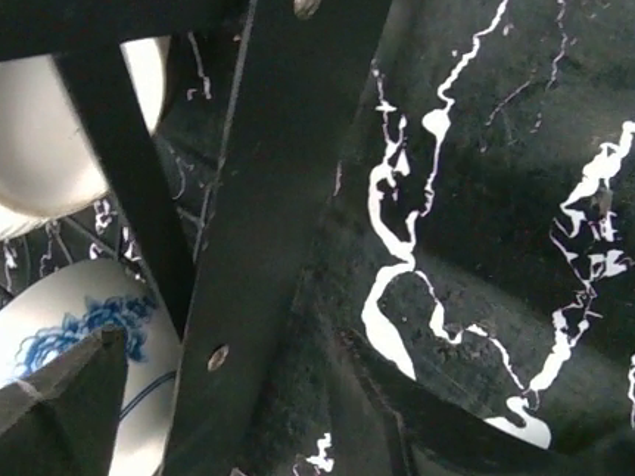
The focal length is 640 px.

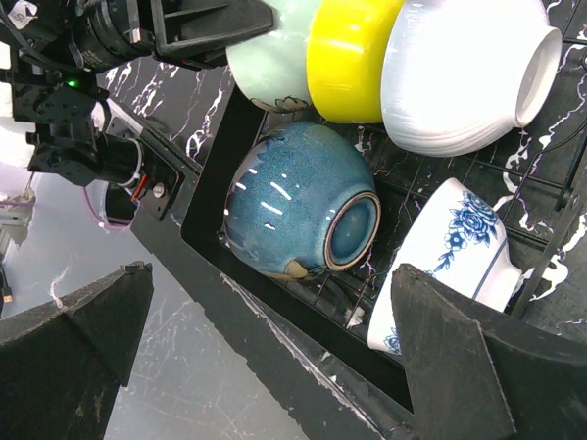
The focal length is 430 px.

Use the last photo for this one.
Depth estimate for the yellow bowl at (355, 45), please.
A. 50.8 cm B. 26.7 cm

B

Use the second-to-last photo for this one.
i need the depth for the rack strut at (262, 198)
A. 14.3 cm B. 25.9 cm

A

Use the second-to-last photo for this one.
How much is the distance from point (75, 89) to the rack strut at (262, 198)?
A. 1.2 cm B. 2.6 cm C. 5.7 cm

C

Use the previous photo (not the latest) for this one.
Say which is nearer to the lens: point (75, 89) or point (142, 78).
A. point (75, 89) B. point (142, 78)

A

